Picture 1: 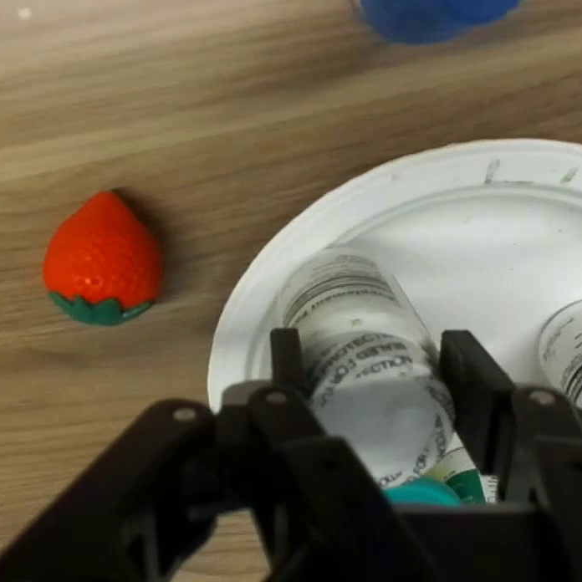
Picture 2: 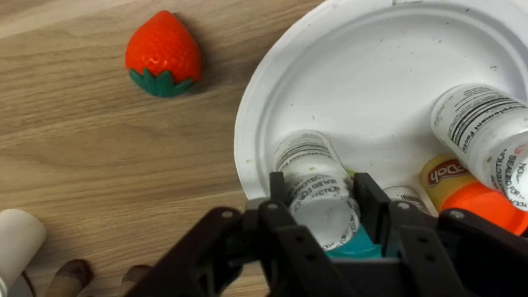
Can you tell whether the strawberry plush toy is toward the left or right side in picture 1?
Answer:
left
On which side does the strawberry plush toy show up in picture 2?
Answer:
left
